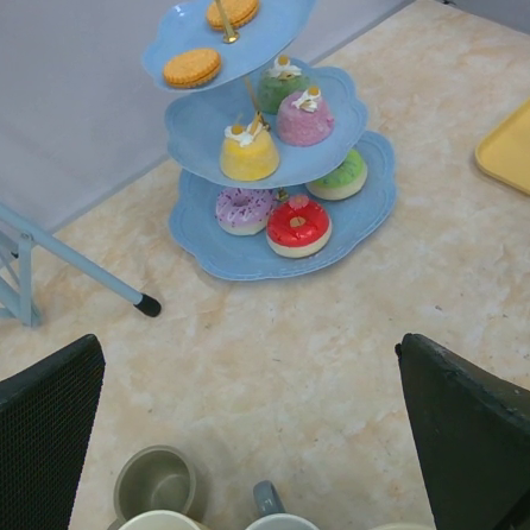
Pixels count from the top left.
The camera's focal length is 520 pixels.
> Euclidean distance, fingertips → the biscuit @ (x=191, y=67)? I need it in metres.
0.325
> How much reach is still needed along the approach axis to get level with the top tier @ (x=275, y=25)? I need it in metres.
0.352
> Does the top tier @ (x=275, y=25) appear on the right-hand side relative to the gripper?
yes
